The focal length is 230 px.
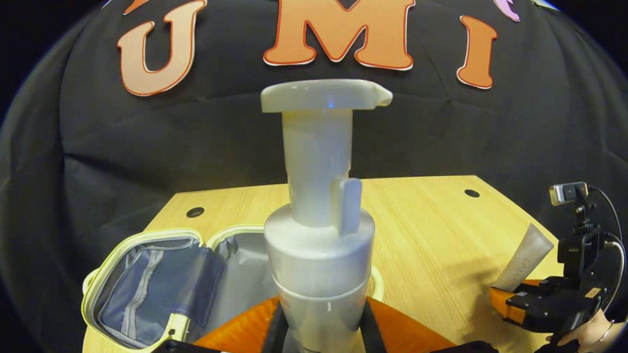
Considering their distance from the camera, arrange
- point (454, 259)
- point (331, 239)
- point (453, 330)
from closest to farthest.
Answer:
1. point (331, 239)
2. point (453, 330)
3. point (454, 259)

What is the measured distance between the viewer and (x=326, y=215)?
0.264 ft

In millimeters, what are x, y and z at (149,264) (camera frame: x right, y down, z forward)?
(-342, 187, 338)

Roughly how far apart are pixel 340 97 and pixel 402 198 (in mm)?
626

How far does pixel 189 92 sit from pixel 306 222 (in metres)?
0.593

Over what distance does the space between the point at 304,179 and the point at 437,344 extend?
0.101 metres

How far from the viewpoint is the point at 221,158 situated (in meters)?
0.639

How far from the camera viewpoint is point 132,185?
604 millimetres

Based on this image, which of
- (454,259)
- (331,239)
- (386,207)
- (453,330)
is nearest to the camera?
(331,239)

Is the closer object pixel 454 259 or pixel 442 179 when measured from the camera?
pixel 454 259

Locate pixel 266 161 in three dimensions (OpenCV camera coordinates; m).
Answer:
(-0.141, -0.053, 0.667)

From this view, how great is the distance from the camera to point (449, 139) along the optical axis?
0.663 metres

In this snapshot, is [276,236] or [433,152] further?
[433,152]

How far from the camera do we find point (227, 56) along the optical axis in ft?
1.522

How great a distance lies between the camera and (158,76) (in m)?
0.440

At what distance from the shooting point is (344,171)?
7.8cm

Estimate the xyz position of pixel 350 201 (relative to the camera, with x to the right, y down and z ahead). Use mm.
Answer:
(13, 9, 76)

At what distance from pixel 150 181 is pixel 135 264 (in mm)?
399

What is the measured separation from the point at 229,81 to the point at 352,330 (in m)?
0.611

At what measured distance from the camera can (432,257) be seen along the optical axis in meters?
0.395

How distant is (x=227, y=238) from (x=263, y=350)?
1.220 feet

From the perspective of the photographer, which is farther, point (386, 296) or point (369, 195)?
point (369, 195)

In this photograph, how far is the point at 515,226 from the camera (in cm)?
45.3
